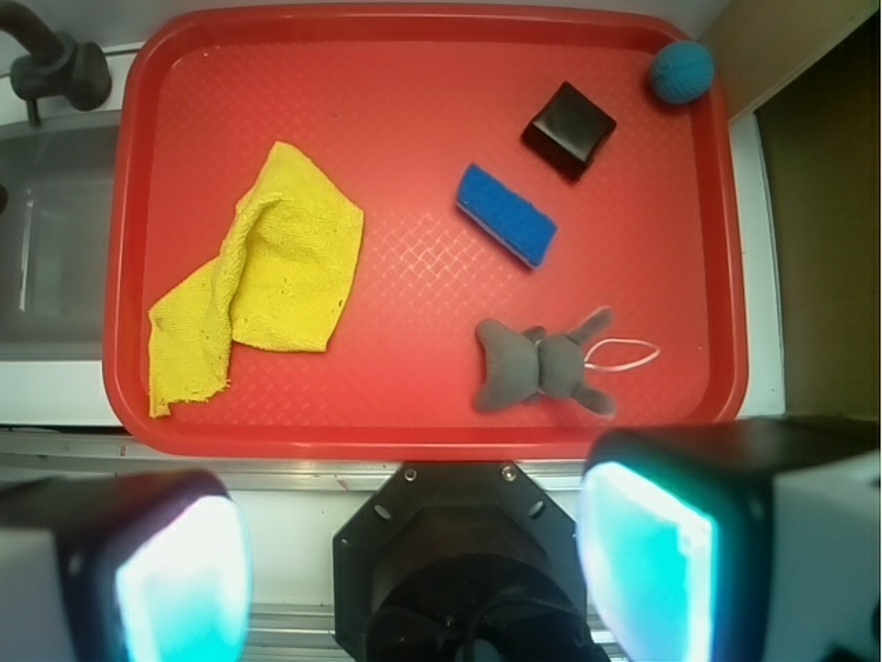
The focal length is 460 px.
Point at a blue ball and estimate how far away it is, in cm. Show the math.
Location: (682, 72)
Edges: (651, 73), (713, 73)
Size in pixels = 713 − 651 = 62 px
Physical size ≈ 4.0 cm
Depth = focal length × physical size / size in pixels = 460 × 4.0 / 62 = 29.7 cm
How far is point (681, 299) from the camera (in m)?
0.301
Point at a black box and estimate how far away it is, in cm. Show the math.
Location: (568, 131)
Edges: (546, 159), (592, 102)
Size in pixels = √((592 − 546)² + (159 − 102)²) = 73 px
Physical size ≈ 4.6 cm
Depth = focal length × physical size / size in pixels = 460 × 4.6 / 73 = 29.0 cm
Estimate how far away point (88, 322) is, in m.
0.297
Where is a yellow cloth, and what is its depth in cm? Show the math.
Location: (263, 276)
Edges: (183, 402), (341, 191)
Size in pixels = √((341 − 183)² + (402 − 191)²) = 264 px
Physical size ≈ 17.0 cm
Depth = focal length × physical size / size in pixels = 460 × 17.0 / 264 = 29.6 cm
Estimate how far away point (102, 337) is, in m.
0.279
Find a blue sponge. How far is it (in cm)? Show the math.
Location: (506, 213)
Edges: (461, 180), (548, 249)
Size in pixels = √((548 − 461)² + (249 − 180)²) = 111 px
Physical size ≈ 6.9 cm
Depth = focal length × physical size / size in pixels = 460 × 6.9 / 111 = 28.6 cm
